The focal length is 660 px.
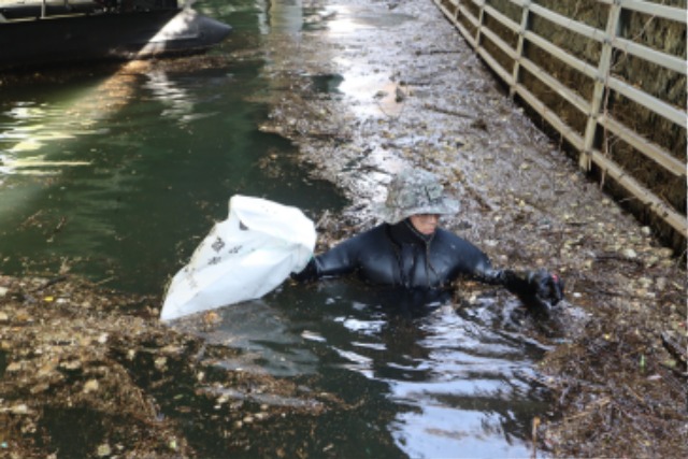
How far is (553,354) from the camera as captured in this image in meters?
4.04

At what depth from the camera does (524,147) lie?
25.4ft

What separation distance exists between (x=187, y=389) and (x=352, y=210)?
2.89m

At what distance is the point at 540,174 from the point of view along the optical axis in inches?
273

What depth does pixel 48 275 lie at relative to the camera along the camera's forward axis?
5.06 metres

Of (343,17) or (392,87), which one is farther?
(343,17)

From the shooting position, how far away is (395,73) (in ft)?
38.3

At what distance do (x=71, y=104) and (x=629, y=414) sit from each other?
9.22m

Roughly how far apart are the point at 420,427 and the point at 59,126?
739cm

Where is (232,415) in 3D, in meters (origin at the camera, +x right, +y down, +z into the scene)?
(-0.60, 1.00, 3.53)

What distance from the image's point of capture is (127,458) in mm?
3229

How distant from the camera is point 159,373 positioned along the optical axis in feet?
12.7

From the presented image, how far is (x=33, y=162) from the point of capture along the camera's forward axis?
7582 millimetres

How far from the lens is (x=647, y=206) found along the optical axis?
5.55m

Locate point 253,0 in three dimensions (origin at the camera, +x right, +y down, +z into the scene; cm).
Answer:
(-307, -775, 2228)

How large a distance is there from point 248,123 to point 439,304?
16.9 feet

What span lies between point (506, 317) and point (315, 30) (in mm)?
13323

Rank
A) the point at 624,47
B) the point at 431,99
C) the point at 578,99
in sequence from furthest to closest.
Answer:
1. the point at 431,99
2. the point at 578,99
3. the point at 624,47

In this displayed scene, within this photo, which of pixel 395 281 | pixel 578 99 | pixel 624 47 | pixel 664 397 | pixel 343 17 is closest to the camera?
pixel 664 397

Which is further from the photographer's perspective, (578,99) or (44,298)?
(578,99)

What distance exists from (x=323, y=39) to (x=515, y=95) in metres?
6.87

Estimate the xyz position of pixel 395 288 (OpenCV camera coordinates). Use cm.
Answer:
(36, 41, 461)
